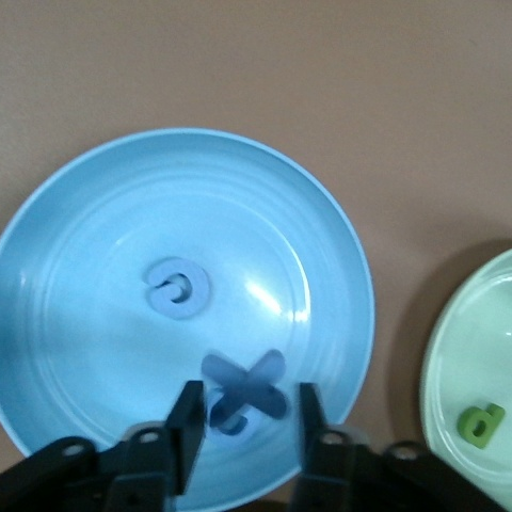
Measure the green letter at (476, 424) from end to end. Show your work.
Physical span ≈ 2.9 cm
Endpoints: (467, 440), (488, 405)
Apparent span = sqrt((488 - 467)^2 + (440 - 405)^2) = 41 px
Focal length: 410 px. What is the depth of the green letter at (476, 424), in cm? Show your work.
Distance from the camera = focal length * physical span / apparent span = 410 * 2.9 / 41 = 29.0 cm
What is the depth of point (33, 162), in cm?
21.1
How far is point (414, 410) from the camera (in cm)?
27.7
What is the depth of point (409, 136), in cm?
27.4
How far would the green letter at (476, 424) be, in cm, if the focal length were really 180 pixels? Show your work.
Distance from the camera = focal length * physical span / apparent span = 180 * 2.9 / 41 = 12.7 cm
